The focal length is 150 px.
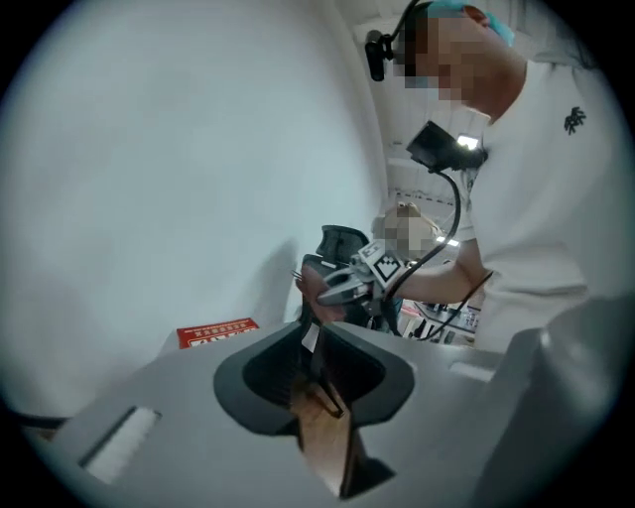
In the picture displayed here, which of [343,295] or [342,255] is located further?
[342,255]

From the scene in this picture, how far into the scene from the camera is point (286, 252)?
0.77 m

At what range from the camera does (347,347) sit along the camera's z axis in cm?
7.8

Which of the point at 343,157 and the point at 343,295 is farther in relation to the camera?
the point at 343,157

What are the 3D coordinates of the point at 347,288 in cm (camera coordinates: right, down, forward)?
(6.4, 7.2, 30.3)

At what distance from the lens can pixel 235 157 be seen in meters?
0.44

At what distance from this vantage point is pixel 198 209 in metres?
0.39

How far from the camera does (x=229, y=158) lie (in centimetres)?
42.1

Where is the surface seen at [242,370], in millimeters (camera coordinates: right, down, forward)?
(-32, 51, 51)

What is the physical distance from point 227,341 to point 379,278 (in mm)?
285

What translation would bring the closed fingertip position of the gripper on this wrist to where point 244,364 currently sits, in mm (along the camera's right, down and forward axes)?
(-41, -3, -55)

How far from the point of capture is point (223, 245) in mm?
494

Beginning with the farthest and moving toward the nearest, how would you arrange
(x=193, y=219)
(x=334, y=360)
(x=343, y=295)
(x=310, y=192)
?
(x=310, y=192) > (x=193, y=219) > (x=343, y=295) > (x=334, y=360)

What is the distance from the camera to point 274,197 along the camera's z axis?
628 mm

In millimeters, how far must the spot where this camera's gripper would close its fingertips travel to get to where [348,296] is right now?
204

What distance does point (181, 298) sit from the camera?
38.4 centimetres

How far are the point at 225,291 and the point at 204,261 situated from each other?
0.504 feet

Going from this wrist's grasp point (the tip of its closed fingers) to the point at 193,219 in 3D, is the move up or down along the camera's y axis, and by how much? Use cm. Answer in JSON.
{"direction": "up", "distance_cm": 15.9}

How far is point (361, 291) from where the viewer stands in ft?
0.99

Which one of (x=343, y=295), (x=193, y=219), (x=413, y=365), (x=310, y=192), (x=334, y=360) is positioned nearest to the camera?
(x=413, y=365)

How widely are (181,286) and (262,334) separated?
508 mm

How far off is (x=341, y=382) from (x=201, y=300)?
0.57 meters

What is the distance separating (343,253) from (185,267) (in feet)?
1.99

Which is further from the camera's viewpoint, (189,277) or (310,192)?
(310,192)

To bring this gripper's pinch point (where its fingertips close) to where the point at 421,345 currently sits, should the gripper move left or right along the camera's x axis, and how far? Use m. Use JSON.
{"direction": "right", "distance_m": 0.048}

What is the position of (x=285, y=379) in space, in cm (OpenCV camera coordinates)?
(-2.1, 8.4, 8.2)

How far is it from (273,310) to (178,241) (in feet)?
1.89
